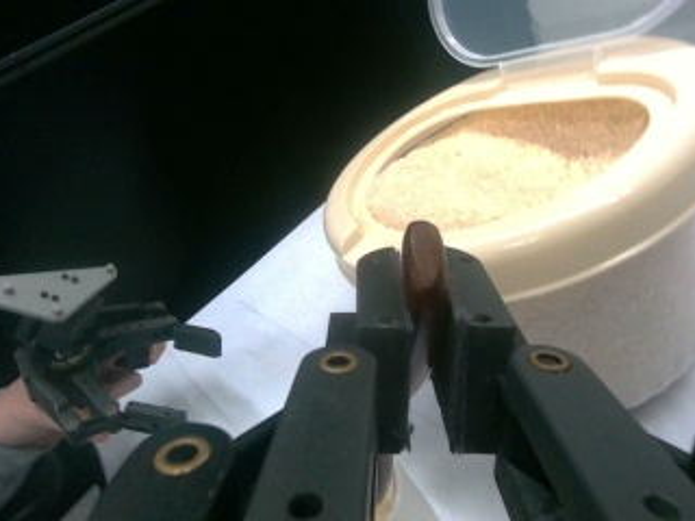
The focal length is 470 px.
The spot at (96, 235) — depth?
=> about 43.1in
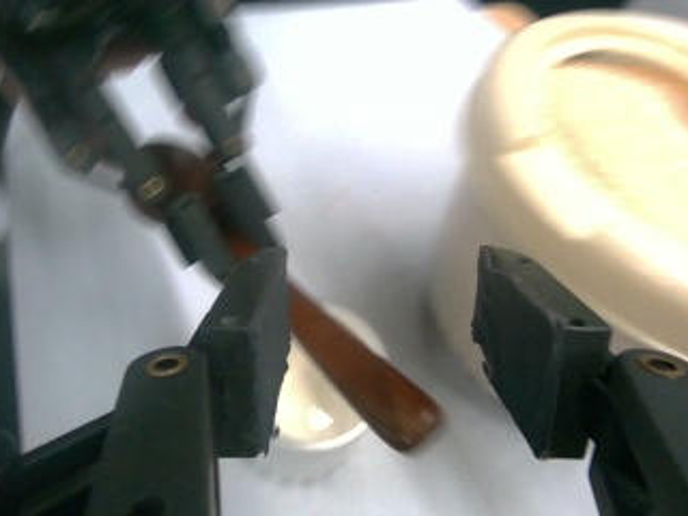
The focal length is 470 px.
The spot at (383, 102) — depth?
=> about 16.5in
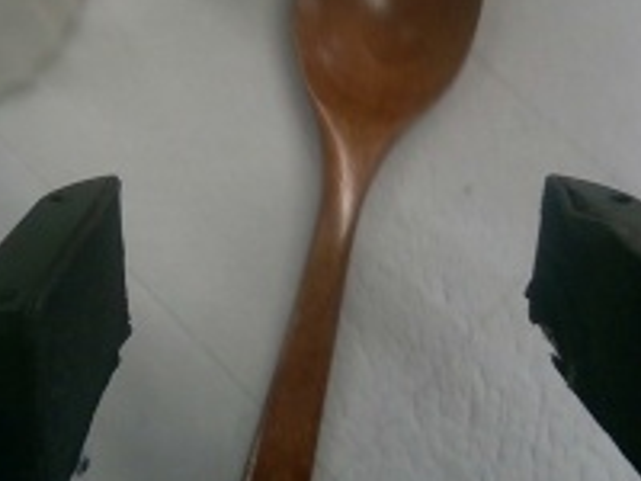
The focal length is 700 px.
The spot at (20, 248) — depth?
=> about 3.0in
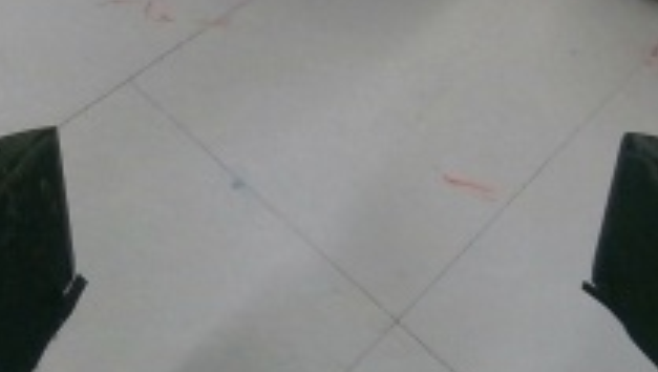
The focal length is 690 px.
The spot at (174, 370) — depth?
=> about 5.4in
